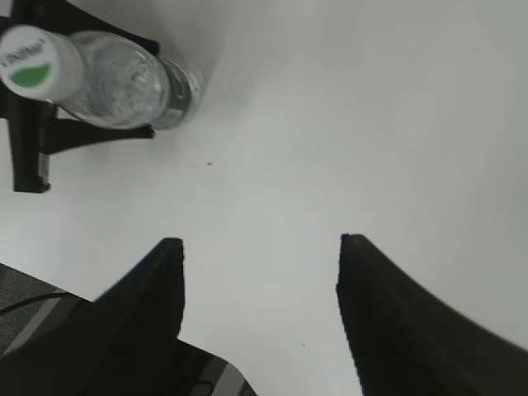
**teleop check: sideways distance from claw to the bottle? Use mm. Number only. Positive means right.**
-88

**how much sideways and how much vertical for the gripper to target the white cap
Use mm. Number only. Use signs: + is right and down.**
(-97, -46)

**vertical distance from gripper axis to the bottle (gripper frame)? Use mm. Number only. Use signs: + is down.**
-35

